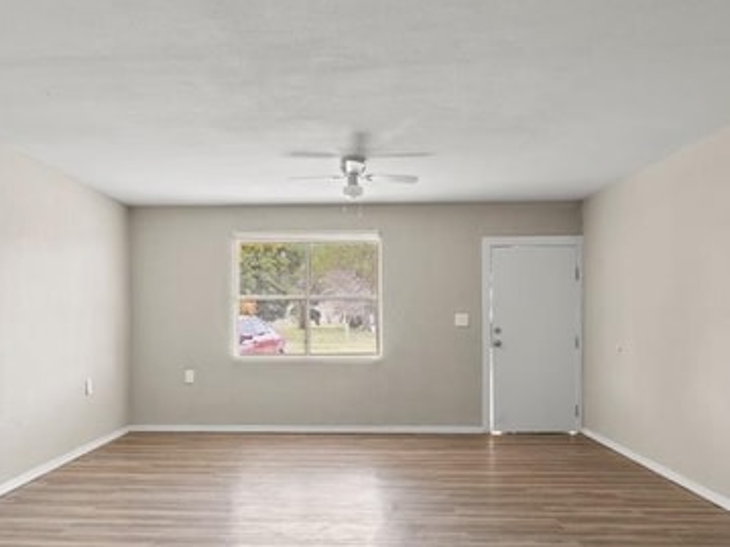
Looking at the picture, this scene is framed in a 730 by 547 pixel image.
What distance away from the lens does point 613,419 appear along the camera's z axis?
23.1 feet

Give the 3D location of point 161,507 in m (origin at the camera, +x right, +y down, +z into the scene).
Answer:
(-1.24, 1.43, 4.71)

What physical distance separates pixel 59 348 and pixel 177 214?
7.63 ft

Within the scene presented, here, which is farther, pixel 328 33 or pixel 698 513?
pixel 698 513

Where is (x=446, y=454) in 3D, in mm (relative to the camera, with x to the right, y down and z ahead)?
(689, 1541, 6662)

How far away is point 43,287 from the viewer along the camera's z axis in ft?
19.3

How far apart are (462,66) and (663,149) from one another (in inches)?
99.5

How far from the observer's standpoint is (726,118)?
188 inches

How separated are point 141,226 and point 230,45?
505 cm

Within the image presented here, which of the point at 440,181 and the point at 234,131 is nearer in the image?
the point at 234,131

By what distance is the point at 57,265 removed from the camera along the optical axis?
6182 mm

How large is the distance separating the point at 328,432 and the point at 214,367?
1340 millimetres

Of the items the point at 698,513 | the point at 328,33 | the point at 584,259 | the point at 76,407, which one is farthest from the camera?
the point at 584,259

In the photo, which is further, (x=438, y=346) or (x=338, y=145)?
(x=438, y=346)

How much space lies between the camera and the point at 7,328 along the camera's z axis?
206 inches

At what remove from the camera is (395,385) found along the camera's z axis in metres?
8.01

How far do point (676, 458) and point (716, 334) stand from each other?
1078 mm

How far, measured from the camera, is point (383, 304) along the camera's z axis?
26.4 ft

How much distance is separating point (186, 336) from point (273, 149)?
3.26 m

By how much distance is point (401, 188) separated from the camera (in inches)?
278

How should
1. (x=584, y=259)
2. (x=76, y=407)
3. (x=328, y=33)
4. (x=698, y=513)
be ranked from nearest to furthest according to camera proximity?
1. (x=328, y=33)
2. (x=698, y=513)
3. (x=76, y=407)
4. (x=584, y=259)

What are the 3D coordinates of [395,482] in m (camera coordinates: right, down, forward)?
(0.21, 1.47, 5.48)

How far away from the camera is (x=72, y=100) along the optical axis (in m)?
4.19
